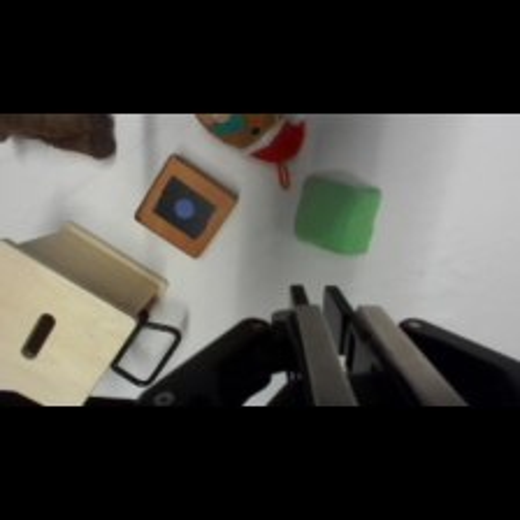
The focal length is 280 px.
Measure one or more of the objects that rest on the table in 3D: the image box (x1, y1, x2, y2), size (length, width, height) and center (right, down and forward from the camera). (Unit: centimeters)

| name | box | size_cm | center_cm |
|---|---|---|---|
| green block | [295, 179, 383, 255] | [9.6, 7.9, 4.8] | [9.4, -5.3, 34.4] |

